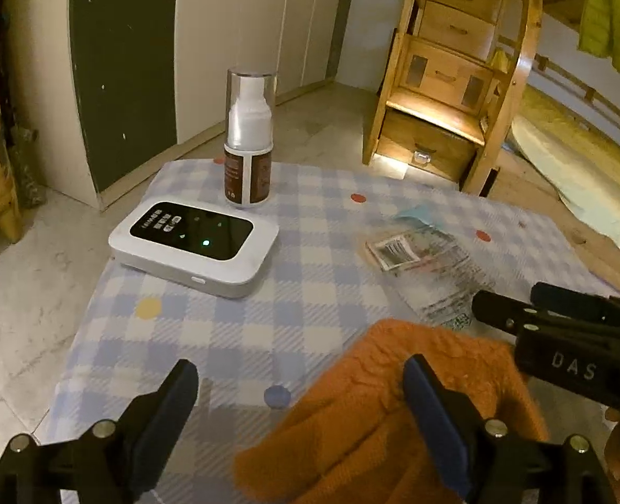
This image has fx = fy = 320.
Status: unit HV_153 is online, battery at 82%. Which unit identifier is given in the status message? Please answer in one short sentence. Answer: The unit identifier is HV_153.
Tell me how far into the scene the wrapper at pixel <426, 269> sits, measured from the camera. Answer: 204mm
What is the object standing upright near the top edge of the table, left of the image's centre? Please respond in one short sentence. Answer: It is a pump bottle with a clear cap and a dark reddish-brown label.
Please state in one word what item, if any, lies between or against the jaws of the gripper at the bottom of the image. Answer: Cloth
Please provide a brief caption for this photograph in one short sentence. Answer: A gripper reaches over a checked tabletop in a room with wooden furniture.
What distance is there between pixel <270, 396> and pixel <227, 166>? Answer: 148mm
